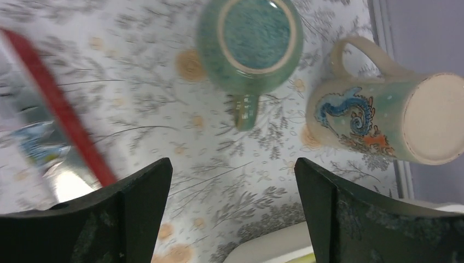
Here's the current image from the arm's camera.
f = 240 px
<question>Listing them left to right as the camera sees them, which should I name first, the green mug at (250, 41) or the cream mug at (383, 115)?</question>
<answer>the green mug</answer>
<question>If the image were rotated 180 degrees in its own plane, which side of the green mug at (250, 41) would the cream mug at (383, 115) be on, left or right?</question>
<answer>left</answer>
